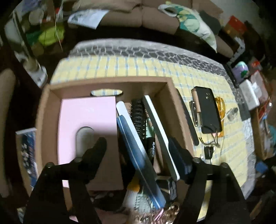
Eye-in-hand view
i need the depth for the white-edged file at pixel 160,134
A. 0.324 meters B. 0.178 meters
B. 0.178 meters

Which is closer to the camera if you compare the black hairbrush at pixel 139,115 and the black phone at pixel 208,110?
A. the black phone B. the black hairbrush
B. the black hairbrush

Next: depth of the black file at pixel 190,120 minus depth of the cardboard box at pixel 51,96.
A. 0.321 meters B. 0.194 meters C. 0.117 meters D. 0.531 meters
C. 0.117 meters

